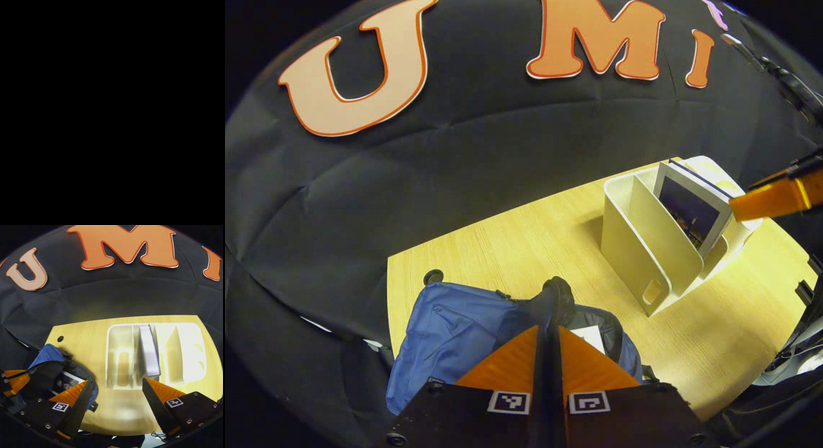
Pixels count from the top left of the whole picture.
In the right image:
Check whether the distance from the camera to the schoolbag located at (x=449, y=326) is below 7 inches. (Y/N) N.
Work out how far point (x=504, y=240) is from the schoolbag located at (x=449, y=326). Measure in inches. 12.1 inches.
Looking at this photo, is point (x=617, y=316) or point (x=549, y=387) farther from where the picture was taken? Point (x=617, y=316).
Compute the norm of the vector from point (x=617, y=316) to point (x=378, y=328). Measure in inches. 30.1 inches.
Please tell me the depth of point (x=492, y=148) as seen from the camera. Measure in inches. 18.7 inches.
